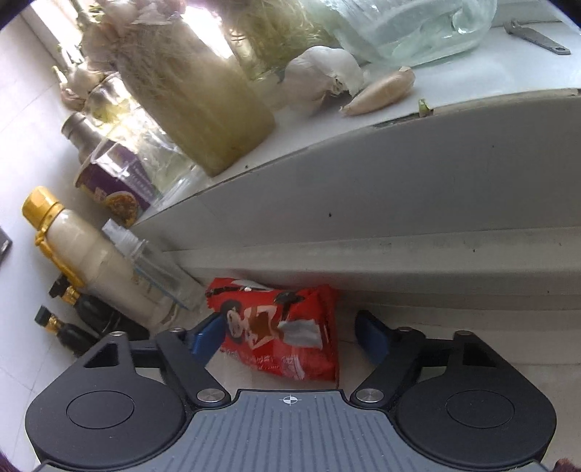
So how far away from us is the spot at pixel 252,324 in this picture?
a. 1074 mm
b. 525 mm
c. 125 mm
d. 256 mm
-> c. 125 mm
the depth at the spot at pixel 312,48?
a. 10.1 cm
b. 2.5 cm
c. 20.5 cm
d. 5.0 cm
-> a. 10.1 cm
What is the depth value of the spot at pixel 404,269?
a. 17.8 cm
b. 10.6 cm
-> b. 10.6 cm
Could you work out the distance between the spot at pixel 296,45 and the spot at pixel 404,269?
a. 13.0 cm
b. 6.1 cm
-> a. 13.0 cm
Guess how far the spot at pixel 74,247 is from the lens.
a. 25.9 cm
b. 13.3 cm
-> a. 25.9 cm
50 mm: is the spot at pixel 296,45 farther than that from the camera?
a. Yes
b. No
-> a. Yes
